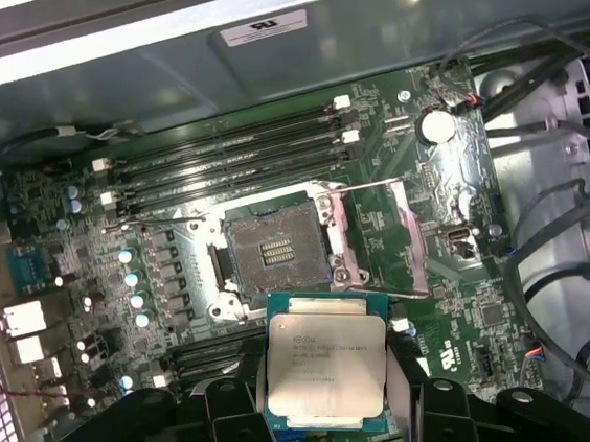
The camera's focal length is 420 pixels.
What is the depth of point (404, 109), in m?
0.256
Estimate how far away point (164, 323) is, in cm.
26.3
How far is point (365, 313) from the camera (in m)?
0.148
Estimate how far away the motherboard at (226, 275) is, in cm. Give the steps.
Actual size ≈ 30.4 cm
Opposite edges: (5, 316), (506, 224)
Size in pixels = √((506 - 5)² + (316 - 224)²) = 509 px
Depth = focal length × actual size / size in pixels = 420 × 30.4 / 509 = 25.1 cm
